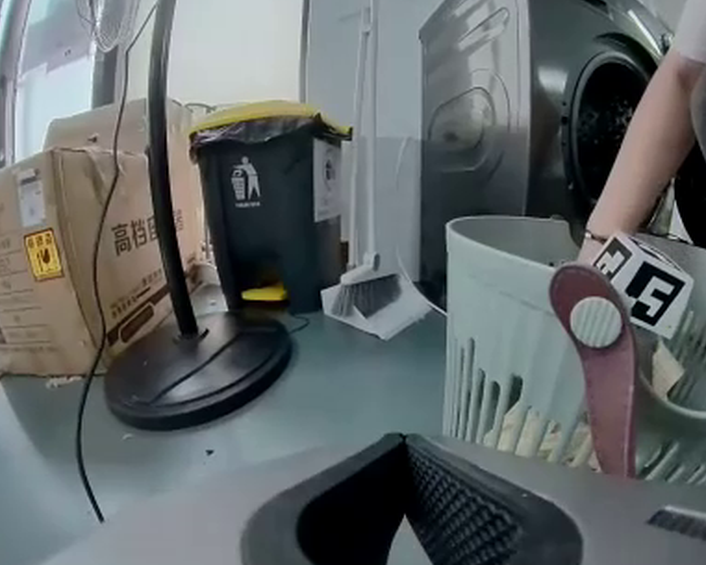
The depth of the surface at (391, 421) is 40.6 centimetres.
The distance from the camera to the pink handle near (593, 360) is 7.7 centimetres.
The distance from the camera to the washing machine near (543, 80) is 33.4 centimetres.
